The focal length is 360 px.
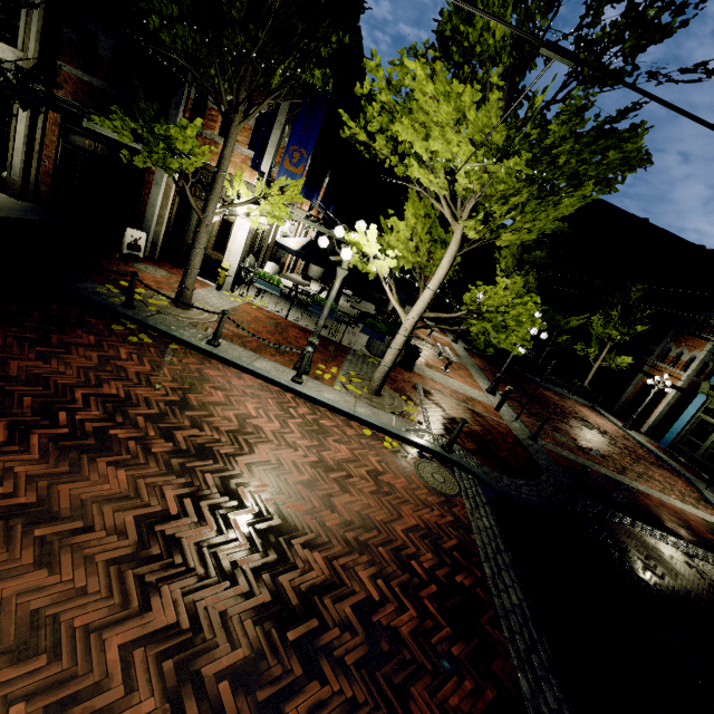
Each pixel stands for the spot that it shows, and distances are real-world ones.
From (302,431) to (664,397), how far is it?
25694 mm

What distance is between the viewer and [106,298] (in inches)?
306

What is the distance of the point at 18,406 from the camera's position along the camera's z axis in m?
4.39

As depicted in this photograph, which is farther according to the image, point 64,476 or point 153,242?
point 153,242

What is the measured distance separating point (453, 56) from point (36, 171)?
13.1 m

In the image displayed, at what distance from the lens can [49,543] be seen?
10.5 ft

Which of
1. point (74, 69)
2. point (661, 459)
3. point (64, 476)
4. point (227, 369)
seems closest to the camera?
point (64, 476)

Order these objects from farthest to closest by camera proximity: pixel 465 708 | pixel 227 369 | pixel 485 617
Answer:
pixel 227 369
pixel 485 617
pixel 465 708

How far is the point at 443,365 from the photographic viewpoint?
52.0 ft

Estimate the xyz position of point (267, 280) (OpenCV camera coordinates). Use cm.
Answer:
(-293, -249, 1165)

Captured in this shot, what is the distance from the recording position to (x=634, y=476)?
1295 centimetres

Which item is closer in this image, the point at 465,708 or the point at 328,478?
the point at 465,708

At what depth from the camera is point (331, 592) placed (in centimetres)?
390

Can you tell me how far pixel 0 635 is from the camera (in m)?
2.54

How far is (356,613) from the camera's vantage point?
12.5 feet

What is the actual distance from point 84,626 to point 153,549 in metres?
0.78

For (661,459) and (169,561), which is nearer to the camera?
(169,561)

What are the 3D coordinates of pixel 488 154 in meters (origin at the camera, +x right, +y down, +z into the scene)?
(2.08, -3.21, 5.65)

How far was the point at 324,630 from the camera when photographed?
11.5 feet

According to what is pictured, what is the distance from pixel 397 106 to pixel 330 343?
22.7 feet

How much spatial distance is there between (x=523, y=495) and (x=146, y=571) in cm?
726

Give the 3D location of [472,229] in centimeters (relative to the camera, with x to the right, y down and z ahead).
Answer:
(212, -234, 655)

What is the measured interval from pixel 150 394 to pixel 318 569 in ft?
12.3
